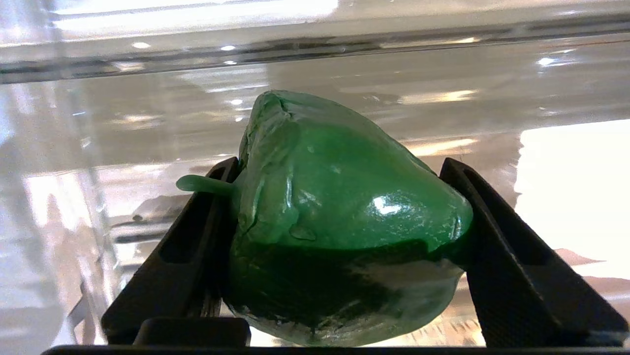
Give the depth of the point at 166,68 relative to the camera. It's 20.2 centimeters away.
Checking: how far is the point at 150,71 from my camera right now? Depth: 20.2 centimeters.
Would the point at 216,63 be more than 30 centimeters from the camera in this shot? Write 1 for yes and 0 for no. 0
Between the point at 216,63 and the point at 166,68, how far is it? About 3.3 centimeters.
